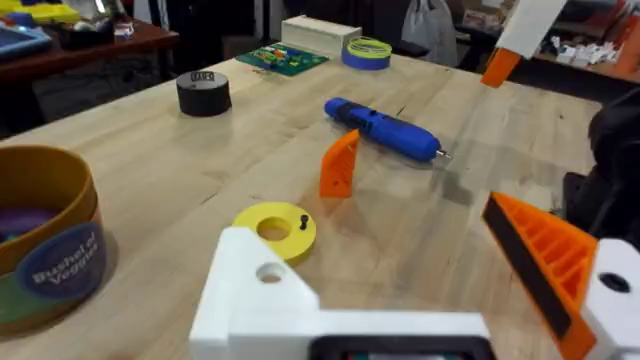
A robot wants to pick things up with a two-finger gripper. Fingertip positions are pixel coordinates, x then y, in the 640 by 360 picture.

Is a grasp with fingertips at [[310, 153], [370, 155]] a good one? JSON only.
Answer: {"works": true}

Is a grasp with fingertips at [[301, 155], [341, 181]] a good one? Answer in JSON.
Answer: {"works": false, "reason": "misses"}

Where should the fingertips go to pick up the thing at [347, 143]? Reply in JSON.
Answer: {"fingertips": [[315, 155], [366, 157]]}

